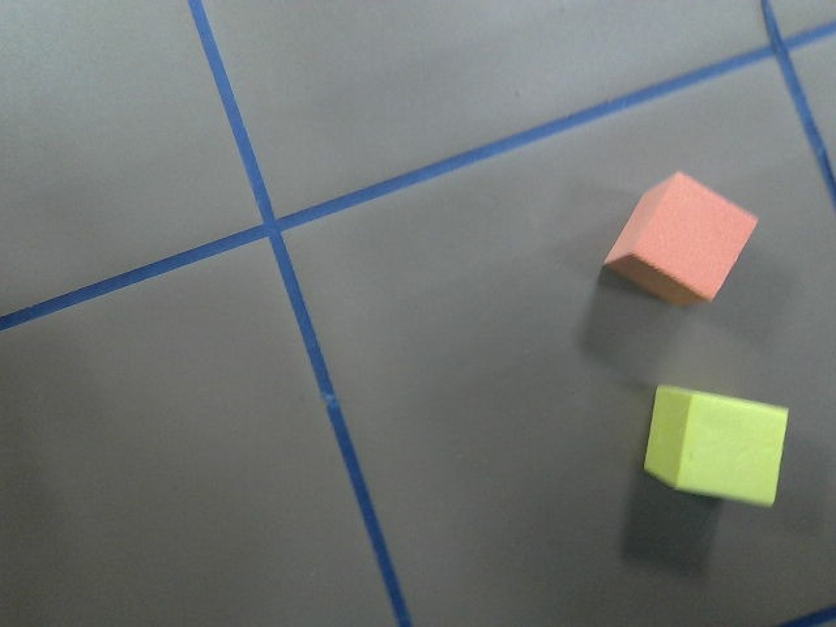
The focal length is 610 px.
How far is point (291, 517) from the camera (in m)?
0.439
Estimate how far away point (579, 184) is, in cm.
44.7
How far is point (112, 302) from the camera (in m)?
0.448
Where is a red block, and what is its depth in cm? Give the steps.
Position in the image: (683, 238)
Edge pixels: (651, 293), (711, 190)
Span in the image = √((711 - 651)² + (293 - 190)²) = 119 px
Physical span ≈ 8.0 cm
Depth = focal length · physical span / span in the image = 610 · 8.0 / 119 = 41.0 cm
